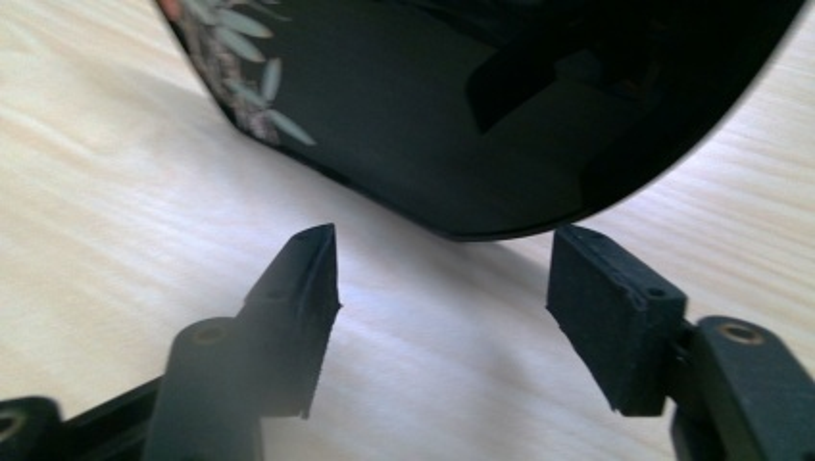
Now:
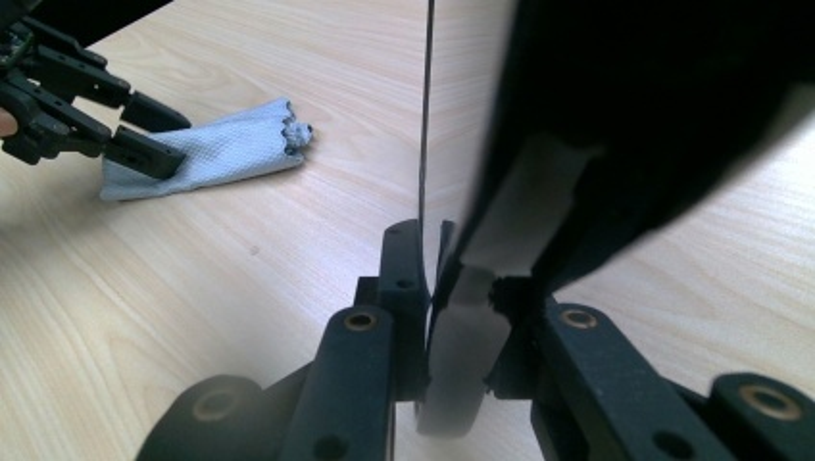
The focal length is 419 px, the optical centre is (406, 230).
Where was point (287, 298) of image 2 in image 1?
out of view
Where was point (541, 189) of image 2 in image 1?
on the gripper
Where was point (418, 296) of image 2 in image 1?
on the gripper
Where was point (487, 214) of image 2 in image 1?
on the gripper
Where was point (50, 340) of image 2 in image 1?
out of view
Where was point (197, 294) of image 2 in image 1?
out of view
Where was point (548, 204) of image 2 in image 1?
on the gripper
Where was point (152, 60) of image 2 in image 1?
out of view
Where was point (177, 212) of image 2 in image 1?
out of view
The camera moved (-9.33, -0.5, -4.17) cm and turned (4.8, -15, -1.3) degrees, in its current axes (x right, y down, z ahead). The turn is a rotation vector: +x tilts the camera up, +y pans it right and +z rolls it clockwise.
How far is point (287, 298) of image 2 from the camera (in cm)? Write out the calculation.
Match in image 1: out of view, so can't triangulate
Estimated depth ≈ 21.0 cm
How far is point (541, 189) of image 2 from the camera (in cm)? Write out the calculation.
Match in image 1: it moves with the camera, so can't triangulate
Estimated depth ≈ 5.1 cm
